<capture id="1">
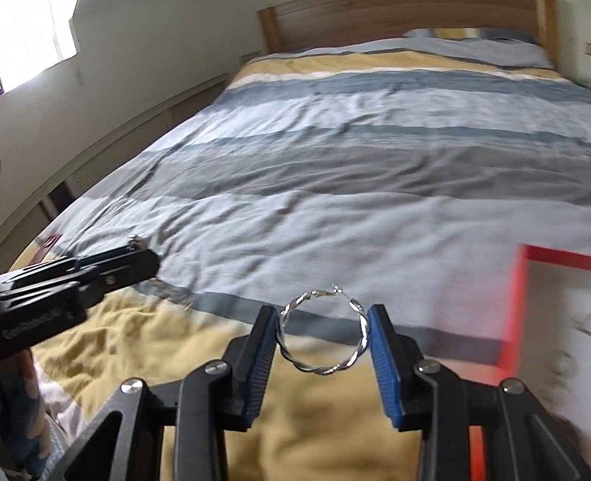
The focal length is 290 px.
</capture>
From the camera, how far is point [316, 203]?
around 37cm
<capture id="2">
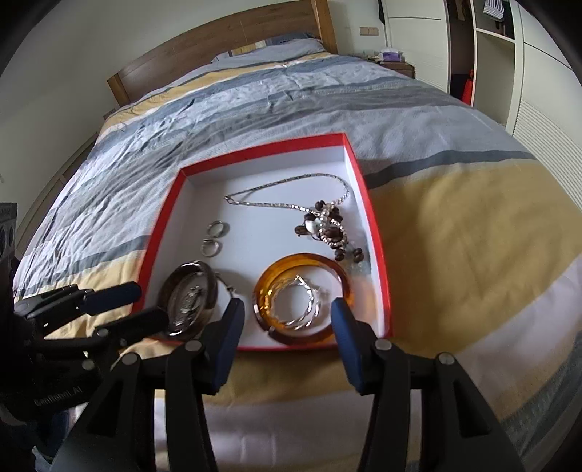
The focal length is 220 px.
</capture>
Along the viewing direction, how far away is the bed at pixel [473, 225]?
around 15cm
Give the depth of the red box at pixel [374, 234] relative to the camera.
around 15cm
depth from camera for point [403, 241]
around 17cm
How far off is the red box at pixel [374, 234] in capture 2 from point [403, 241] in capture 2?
around 4cm
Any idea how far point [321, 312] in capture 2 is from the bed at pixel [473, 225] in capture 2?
around 16cm
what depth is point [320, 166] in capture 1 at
around 44cm
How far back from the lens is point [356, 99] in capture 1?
around 72cm
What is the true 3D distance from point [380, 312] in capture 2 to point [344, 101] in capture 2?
around 41cm
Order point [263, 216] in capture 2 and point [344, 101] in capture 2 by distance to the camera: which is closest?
point [263, 216] in capture 2
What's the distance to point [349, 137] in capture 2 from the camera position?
around 28cm
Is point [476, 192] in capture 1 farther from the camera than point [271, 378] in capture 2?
yes
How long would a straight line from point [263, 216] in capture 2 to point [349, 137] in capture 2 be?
around 17cm
